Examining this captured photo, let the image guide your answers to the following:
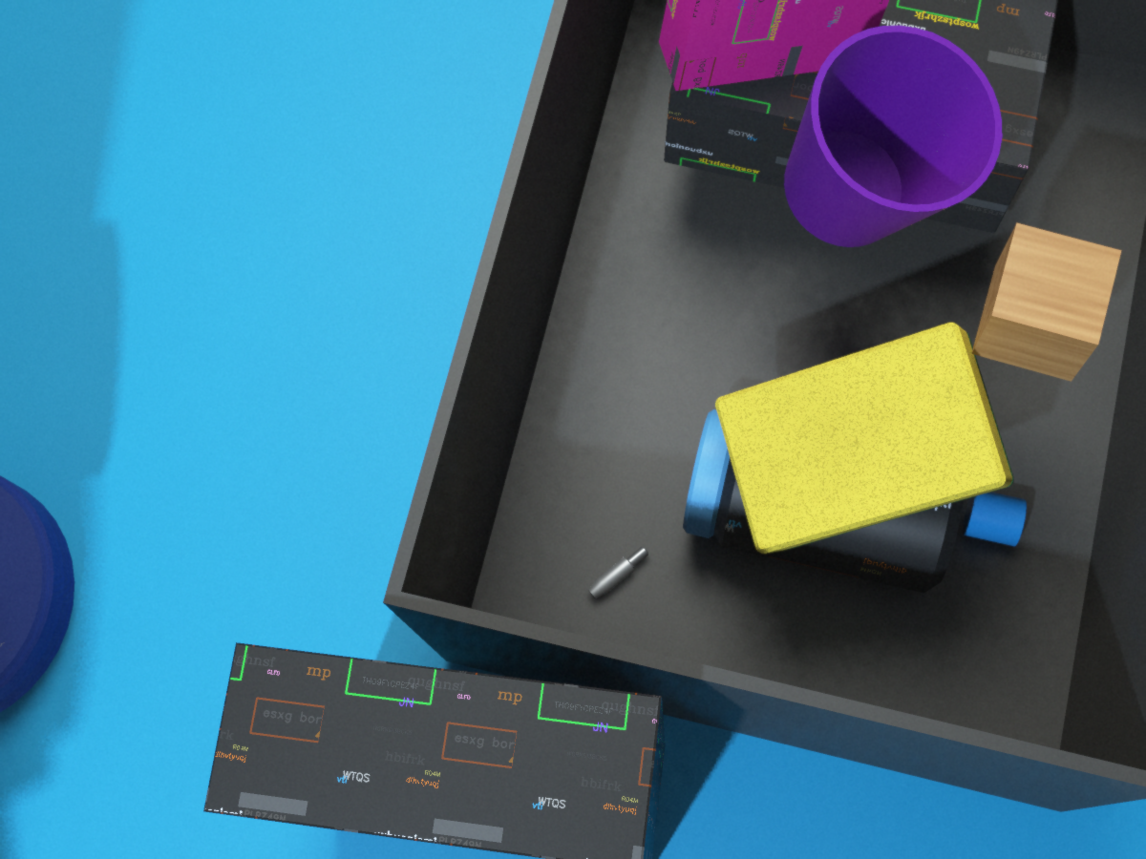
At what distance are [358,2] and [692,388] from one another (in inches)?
11.67

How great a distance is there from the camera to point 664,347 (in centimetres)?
78.2

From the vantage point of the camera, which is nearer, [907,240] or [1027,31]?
[1027,31]

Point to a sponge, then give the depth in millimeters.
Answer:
(863, 439), 643 millimeters

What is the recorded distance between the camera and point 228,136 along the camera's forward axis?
835mm

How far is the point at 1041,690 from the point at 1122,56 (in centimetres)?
34.1

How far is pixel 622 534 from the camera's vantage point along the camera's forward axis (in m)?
0.756

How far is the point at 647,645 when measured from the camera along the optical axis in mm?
739

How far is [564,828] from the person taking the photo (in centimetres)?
51.2

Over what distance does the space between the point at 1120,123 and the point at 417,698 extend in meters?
0.508

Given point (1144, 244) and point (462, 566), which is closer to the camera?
point (462, 566)

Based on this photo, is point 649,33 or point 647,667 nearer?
point 647,667

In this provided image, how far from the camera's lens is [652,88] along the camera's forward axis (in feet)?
2.703

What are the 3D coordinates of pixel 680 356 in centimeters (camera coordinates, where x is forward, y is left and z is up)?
(78.0, -5.5, 3.8)

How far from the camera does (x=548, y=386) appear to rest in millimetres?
780

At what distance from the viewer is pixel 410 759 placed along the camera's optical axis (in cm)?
52.1

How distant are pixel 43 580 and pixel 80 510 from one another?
0.181 feet

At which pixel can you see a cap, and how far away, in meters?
(995, 517), 0.723 meters

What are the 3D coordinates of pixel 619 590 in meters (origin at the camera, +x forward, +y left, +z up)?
(0.748, -0.023, -0.079)
